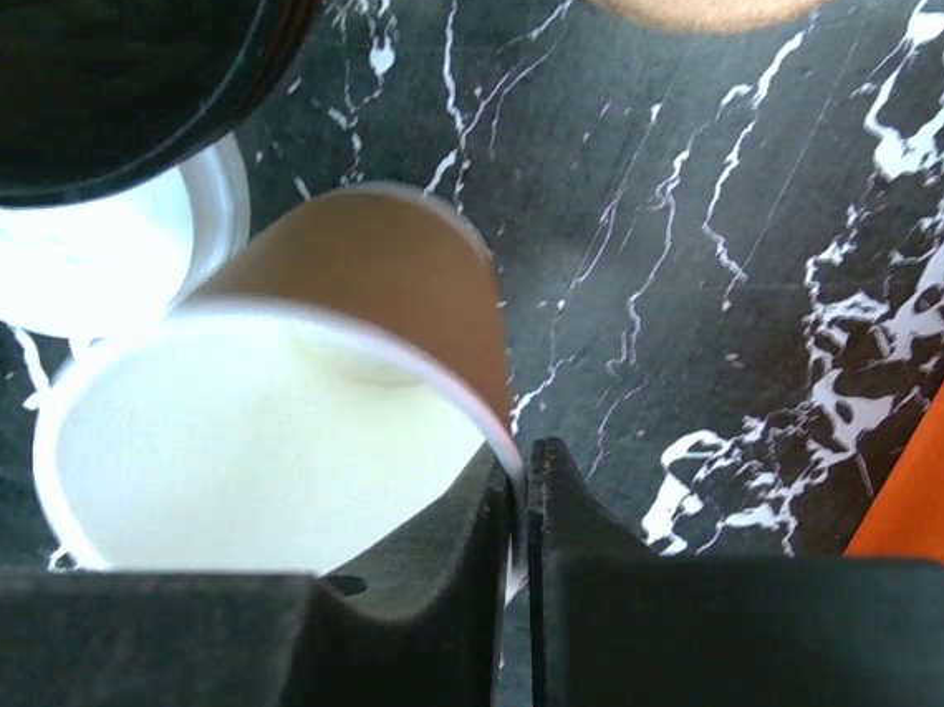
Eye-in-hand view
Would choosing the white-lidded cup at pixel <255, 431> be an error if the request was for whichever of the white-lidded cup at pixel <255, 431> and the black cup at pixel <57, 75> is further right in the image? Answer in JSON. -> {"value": "no"}
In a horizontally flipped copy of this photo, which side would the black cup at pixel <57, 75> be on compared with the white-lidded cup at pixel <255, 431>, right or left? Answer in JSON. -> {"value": "right"}
